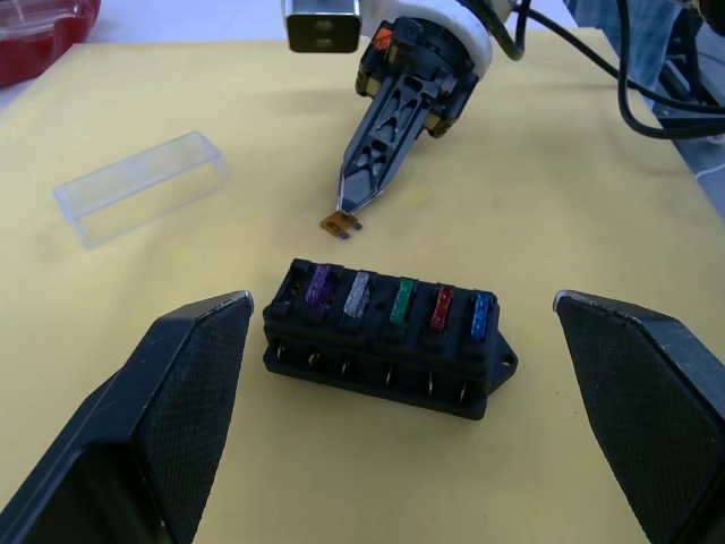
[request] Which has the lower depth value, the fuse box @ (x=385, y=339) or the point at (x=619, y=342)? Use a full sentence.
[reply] Looking at the fuse box @ (x=385, y=339) and the point at (x=619, y=342), the camera sits closer to the point at (x=619, y=342).
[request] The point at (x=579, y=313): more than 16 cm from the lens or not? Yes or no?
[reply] no
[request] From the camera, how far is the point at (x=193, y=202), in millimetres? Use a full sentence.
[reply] The point at (x=193, y=202) lies at roughly 273 mm from the camera.
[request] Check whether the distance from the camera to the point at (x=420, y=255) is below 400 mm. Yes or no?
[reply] yes
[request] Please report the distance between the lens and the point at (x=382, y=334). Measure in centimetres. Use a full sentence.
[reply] In this image, the depth of the point at (x=382, y=334) is roughly 16.5 cm.
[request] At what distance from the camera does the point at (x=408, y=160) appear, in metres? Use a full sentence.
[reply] Looking through the camera, the point at (x=408, y=160) is about 0.288 m away.
